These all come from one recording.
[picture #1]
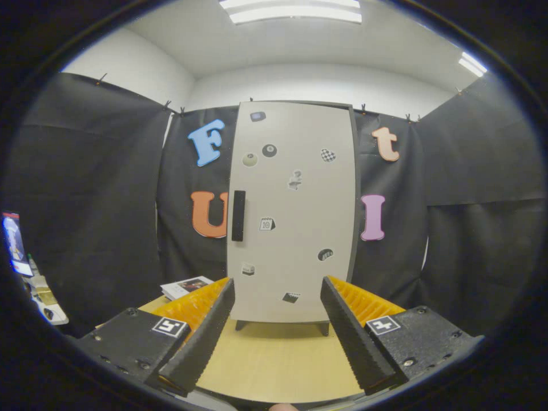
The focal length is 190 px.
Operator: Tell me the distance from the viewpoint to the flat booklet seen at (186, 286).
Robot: It's about 26.1 inches away.
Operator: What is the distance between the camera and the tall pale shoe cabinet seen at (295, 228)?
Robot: It's roughly 15.9 inches from the lens.
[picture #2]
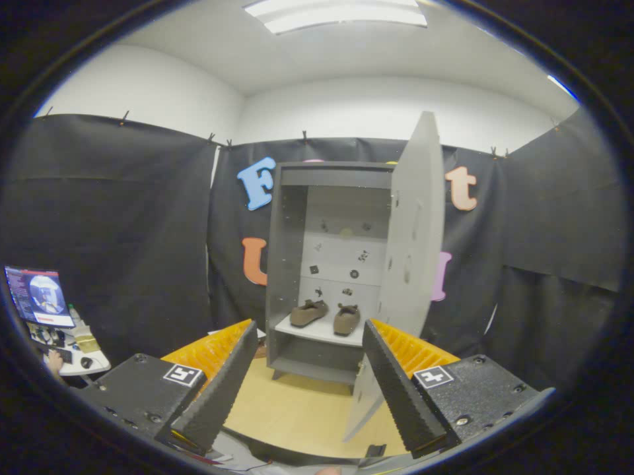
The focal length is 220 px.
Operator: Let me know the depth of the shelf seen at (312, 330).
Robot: I'd estimate 27.4 inches.
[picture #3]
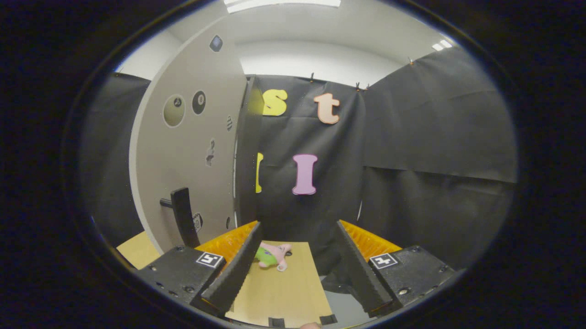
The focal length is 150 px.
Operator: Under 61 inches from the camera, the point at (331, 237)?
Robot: yes
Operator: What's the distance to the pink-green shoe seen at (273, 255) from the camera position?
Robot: Roughly 24.8 inches from the viewpoint.
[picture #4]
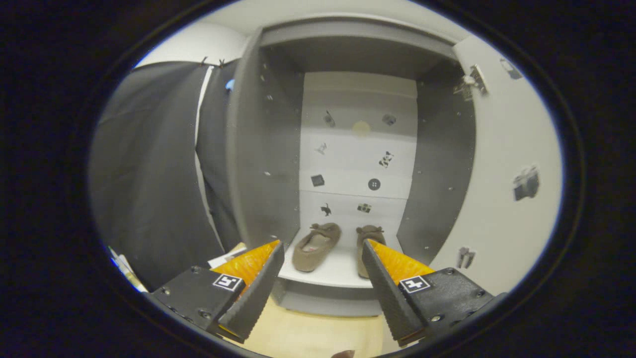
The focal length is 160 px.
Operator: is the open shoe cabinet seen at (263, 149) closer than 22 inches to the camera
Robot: yes
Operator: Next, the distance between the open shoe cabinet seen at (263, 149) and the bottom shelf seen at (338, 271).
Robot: I get 14.4 inches.
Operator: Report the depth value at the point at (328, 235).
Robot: About 16.2 inches from the camera.
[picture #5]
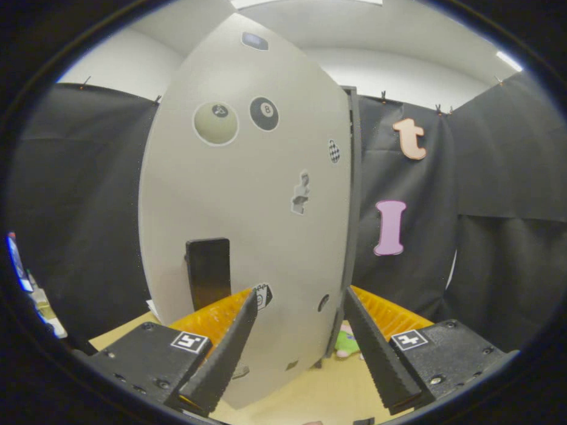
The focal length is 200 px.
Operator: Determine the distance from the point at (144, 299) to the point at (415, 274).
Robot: Approximately 61.4 inches.
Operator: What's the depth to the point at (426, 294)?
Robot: Its depth is about 31.6 inches.
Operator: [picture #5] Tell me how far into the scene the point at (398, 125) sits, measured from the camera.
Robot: It's 33.5 inches away.
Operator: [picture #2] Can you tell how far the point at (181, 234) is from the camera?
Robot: 43.2 inches.
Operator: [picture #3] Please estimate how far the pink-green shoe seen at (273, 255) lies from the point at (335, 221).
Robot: Roughly 22.5 inches in a straight line.
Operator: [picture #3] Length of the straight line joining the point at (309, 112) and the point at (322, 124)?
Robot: That's roughly 5.3 inches.
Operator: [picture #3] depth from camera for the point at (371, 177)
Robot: 36.6 inches from the camera.
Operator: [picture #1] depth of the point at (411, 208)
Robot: I'd estimate 37.6 inches.
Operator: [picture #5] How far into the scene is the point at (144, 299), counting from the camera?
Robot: Estimated at 34.5 inches.
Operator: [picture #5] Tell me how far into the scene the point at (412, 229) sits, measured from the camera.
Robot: I'd say 33.0 inches.
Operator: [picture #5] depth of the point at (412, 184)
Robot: It's roughly 33.1 inches from the lens.
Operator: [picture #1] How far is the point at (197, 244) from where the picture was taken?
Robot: Depth: 42.7 inches.
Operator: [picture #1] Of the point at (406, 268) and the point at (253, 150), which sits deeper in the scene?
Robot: The farther one is the point at (406, 268).
